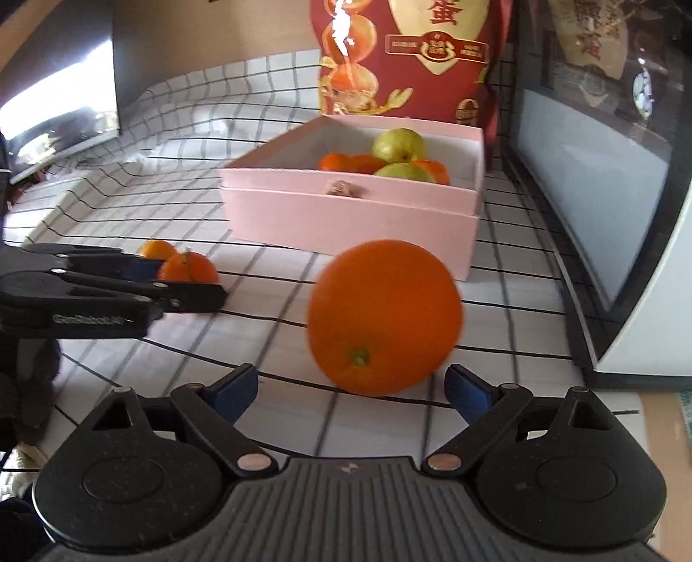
Distance to the surface at 464,51 exceeds distance to the surface at 430,189 by how much, in meters? Tell me briefly. Answer: 0.085 m.
Find an orange. Give the pixel, then the depth in meters. (Use 'missing' if it's out of view.) Answer: 385,318, 0.095 m
